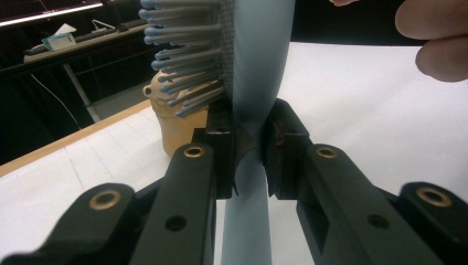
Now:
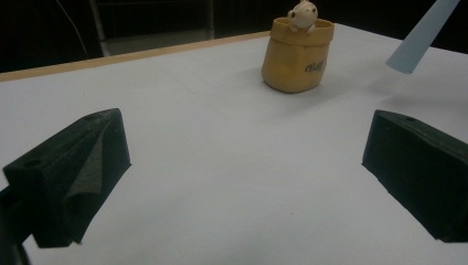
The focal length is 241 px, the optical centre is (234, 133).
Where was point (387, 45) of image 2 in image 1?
[332, 56]
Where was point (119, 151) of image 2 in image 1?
on the gripper
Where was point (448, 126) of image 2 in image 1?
[376, 173]
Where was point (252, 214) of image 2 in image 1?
out of view
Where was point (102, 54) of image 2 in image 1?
[92, 119]
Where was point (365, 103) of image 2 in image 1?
hidden
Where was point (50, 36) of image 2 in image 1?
[39, 117]
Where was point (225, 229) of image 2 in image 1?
out of view
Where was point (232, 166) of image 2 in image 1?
out of view
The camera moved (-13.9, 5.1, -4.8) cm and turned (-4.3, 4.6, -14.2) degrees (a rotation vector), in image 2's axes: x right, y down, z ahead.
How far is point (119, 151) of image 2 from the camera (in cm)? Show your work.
Same point in image 1: it moves with the camera, so can't triangulate
Estimated depth ≈ 7.8 cm
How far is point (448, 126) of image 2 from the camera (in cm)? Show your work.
Same point in image 1: (376, 173)
Lens distortion: small
Without the rotation = (376, 173) rotated by (4.3, -4.6, 14.2) degrees = (338, 183)
Shift in x = 338 - 448 = -110 px
Pixels from centre = 338 - 234 = 104 px
Depth = (focal length * move right - pixels from centre * move ahead) / shift = (241 * (-13.9) - 104 * (-4.8)) / (-110) = (-3349.9 - (-499.2)) / (-110) = -2850.7 / (-110) = 25.9 cm
